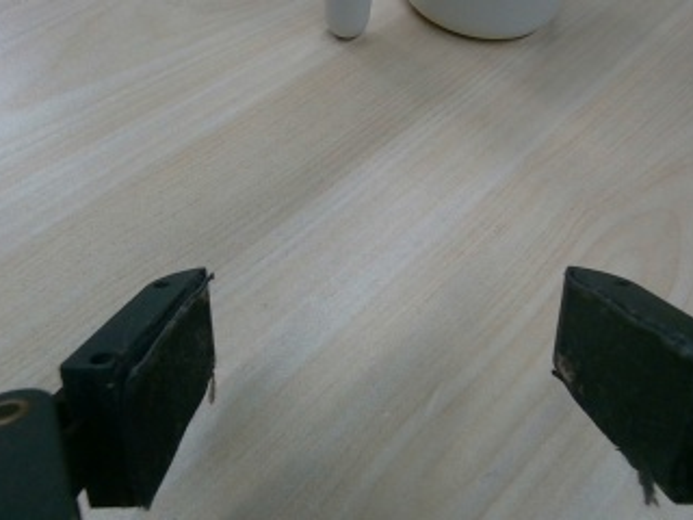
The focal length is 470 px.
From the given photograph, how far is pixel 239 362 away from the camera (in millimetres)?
122

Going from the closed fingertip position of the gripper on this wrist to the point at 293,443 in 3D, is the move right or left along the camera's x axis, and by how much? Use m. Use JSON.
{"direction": "left", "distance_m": 0.023}

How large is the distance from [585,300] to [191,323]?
0.071m

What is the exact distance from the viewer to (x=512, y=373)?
126mm

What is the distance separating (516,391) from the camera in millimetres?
124

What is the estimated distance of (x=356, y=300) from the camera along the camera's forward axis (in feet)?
0.435

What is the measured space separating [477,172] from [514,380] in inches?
2.77

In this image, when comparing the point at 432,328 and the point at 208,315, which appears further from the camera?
the point at 432,328

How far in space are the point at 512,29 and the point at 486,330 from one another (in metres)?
0.127

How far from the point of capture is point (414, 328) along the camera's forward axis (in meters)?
0.130

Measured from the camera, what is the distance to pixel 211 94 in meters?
0.167

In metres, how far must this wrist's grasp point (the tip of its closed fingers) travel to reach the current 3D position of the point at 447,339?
0.028

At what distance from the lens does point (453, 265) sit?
0.461 ft

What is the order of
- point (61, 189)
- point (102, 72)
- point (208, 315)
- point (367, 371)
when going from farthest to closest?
point (102, 72), point (61, 189), point (367, 371), point (208, 315)

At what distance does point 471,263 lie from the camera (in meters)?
0.142

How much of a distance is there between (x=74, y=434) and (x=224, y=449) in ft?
0.178

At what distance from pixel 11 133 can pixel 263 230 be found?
0.091 metres

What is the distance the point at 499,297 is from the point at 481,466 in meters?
0.047

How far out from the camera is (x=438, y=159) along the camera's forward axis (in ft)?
0.526

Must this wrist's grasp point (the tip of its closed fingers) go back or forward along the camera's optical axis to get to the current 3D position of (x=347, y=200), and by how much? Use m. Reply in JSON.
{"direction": "forward", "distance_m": 0.036}

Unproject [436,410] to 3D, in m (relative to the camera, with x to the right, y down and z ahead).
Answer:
(0.023, 0.038, 0.120)

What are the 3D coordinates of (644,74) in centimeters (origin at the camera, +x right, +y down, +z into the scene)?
(12.2, -7.6, 19.0)

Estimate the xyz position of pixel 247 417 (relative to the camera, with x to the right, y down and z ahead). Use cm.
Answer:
(-2.4, 3.9, 11.6)

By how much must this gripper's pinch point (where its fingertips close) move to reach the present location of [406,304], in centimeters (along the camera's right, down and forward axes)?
(0.7, 0.5, 2.0)

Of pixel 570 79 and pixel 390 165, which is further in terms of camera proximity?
pixel 570 79

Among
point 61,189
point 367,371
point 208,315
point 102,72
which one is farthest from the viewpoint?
point 102,72

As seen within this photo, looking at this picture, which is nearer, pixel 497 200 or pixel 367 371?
pixel 367 371
